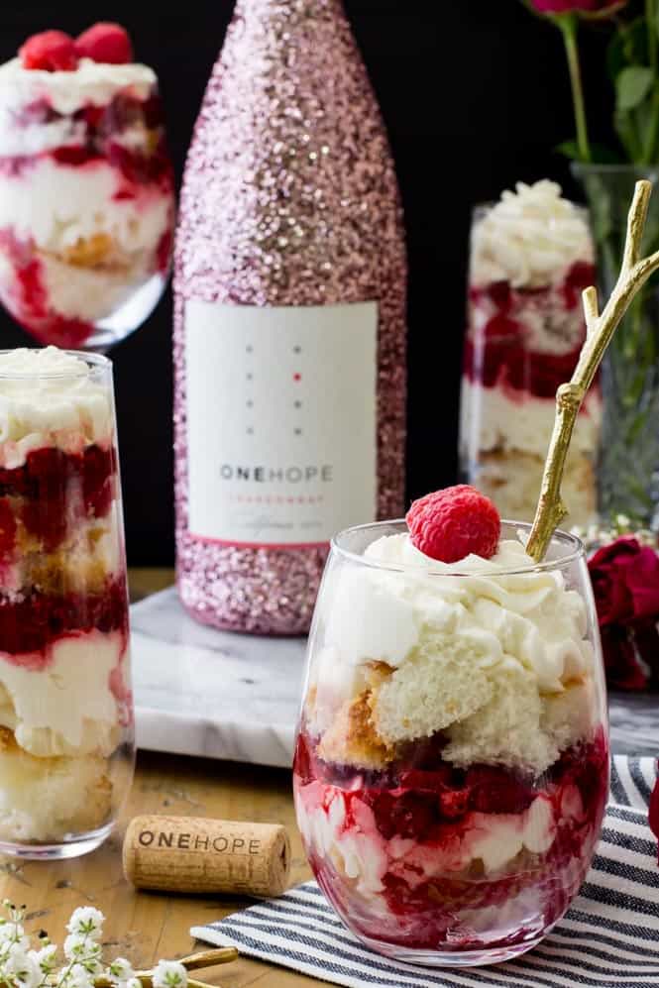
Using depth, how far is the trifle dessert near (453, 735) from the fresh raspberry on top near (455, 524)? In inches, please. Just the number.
2.2

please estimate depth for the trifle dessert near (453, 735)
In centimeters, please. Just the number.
62.2

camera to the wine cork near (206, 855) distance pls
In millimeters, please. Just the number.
698

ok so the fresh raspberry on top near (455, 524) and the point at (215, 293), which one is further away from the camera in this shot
point at (215, 293)

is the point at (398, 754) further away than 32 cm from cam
Yes.

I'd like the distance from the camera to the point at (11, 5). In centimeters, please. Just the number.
104.2

